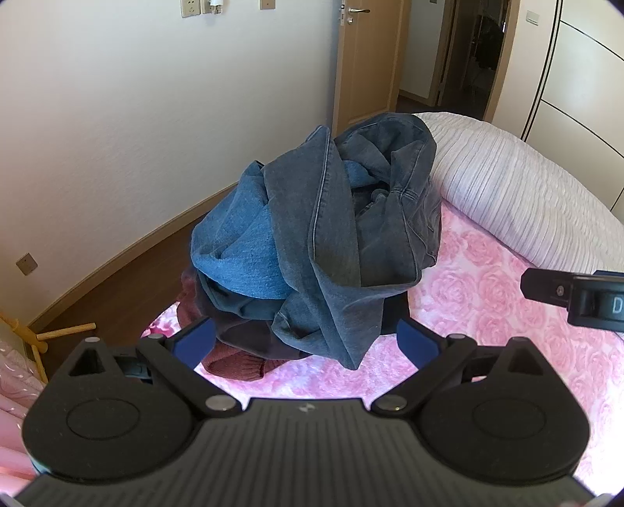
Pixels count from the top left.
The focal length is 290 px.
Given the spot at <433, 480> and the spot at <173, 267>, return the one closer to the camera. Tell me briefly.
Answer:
The spot at <433, 480>, by the look of it.
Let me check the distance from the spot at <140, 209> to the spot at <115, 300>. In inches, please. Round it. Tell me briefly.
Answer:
About 17 in apart.
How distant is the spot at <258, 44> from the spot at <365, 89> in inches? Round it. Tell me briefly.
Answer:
I get 30 in.
